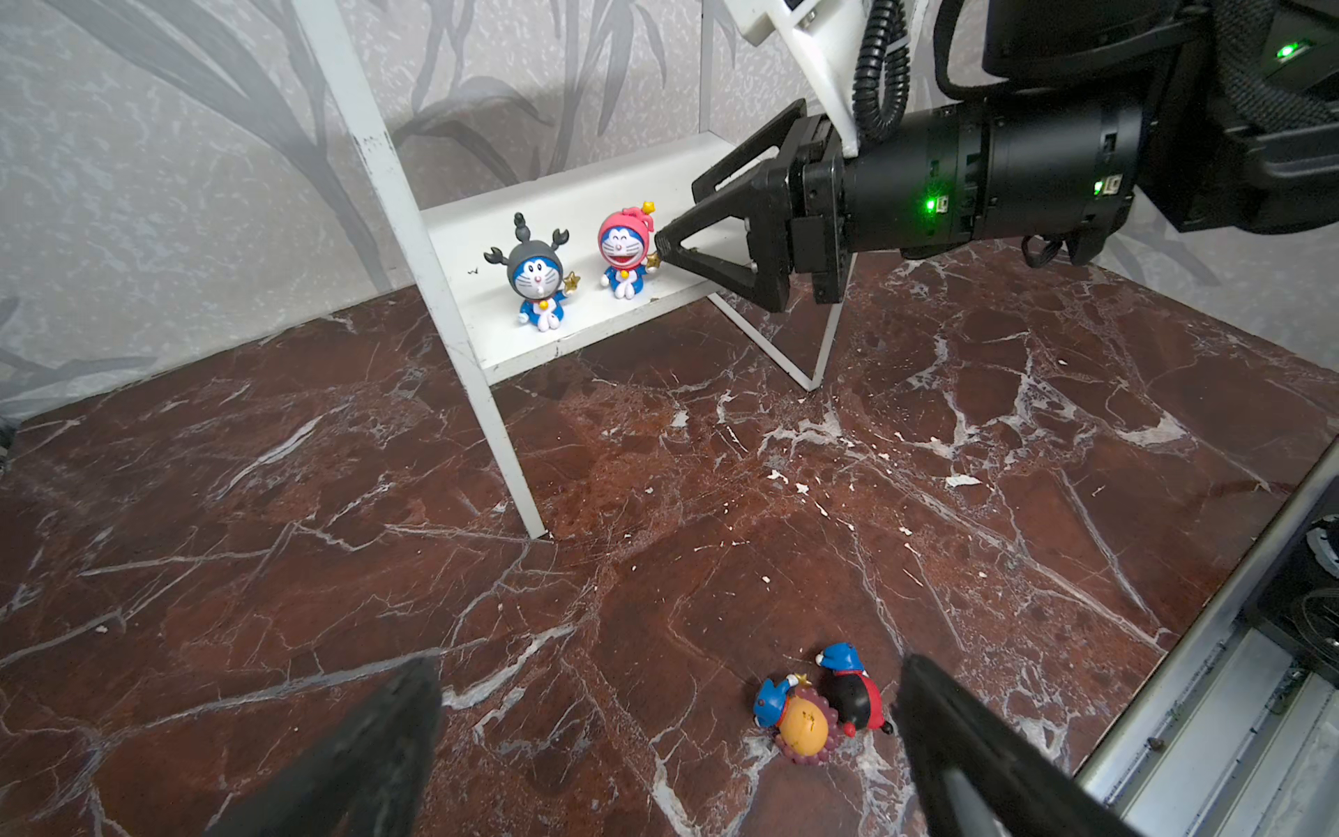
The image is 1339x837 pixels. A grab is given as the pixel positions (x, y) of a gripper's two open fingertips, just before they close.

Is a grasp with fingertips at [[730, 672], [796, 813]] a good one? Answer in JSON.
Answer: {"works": false, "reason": "slips"}

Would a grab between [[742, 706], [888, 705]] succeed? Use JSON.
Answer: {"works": true}

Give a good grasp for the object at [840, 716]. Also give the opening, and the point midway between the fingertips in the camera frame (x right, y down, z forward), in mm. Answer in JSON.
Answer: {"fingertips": [[762, 755], [873, 670]], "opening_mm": 87, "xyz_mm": [93, 167, 286]}

